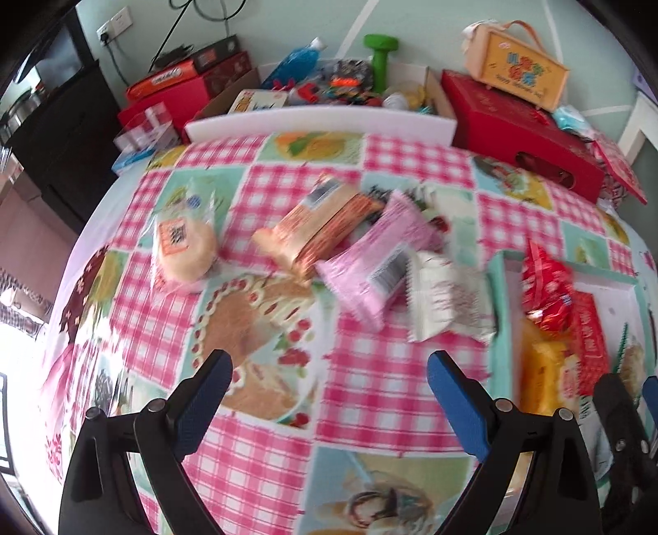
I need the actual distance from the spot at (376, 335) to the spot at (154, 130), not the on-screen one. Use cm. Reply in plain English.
The segment joining the spot at (376, 335) and the spot at (154, 130) has a length of 60.3 centimeters.

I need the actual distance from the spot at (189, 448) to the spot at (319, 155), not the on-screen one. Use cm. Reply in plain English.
The segment joining the spot at (189, 448) and the spot at (319, 155) has a length of 27.3 centimeters.

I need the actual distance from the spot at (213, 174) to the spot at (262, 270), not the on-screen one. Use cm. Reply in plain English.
The segment joining the spot at (213, 174) and the spot at (262, 270) has a length of 14.6 centimeters.

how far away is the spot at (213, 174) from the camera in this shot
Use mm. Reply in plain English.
The z-distance from the camera to the spot at (213, 174) is 255 millimeters.

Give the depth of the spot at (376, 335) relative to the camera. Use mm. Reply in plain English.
The spot at (376, 335) sits 181 millimeters from the camera.

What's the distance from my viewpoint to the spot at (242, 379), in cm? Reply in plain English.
The z-distance from the camera to the spot at (242, 379) is 17.2 centimeters.

